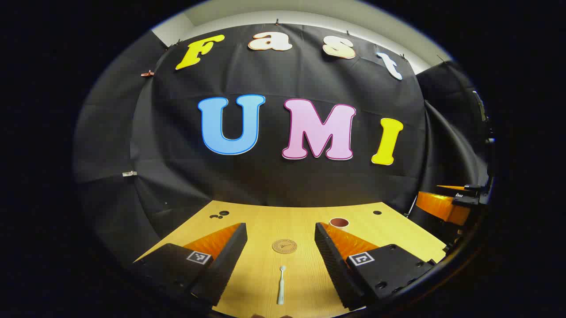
Prompt: Would pixel (287, 208) be farther from the viewpoint than the round brown coaster at pixel (284, 246)? True or false?
Response: true

Prompt: Pixel (386, 88) is how far from the camera? (in inches) A rough figure will do.
Response: 21 inches

Prompt: Depth reading at the wooden desktop at pixel (274, 221)? (in inches) A rough figure will do.
Response: 23 inches

Prompt: How far is the cup at pixel (339, 222) from me, looking through this camera? (in inches) A rough figure will do.
Response: 18 inches

Prompt: Please compute the straight-line distance between pixel (287, 208) and the round brown coaster at pixel (284, 246). (in inches) A rough figure will do.
Response: 12 inches

Prompt: distance camera pixel (359, 134)
(in inches) A rough figure will do.
Response: 25 inches

Prompt: How far off is pixel (197, 74) from whoever took this picture? (in inches) A rough figure will do.
Response: 21 inches

Prompt: More than 50 inches between the camera and pixel (369, 163)? True or false?
Response: false

